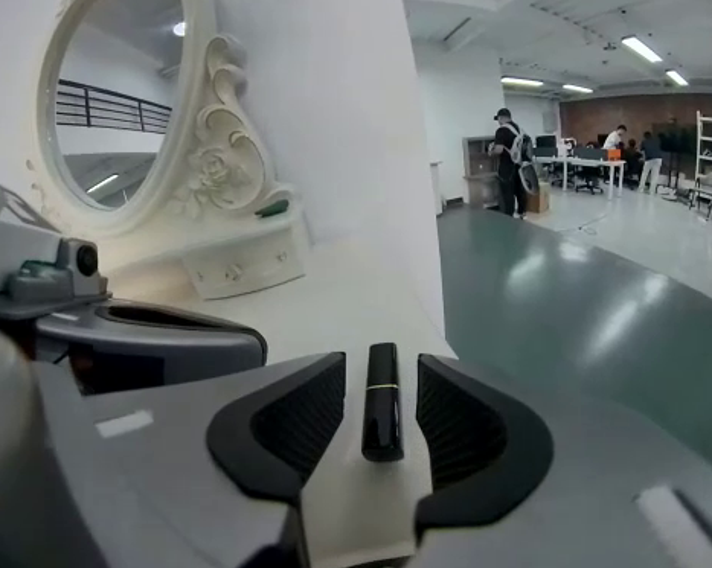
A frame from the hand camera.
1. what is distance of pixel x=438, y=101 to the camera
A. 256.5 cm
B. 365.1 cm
A.
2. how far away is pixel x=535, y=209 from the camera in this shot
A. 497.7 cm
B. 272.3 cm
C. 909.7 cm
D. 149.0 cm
B.
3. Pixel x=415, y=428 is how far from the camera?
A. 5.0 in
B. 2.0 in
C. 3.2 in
A.
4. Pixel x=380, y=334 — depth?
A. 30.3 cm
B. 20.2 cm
B.
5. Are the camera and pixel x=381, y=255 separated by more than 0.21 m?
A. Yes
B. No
A.
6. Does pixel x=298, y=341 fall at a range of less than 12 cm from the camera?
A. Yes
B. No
B.
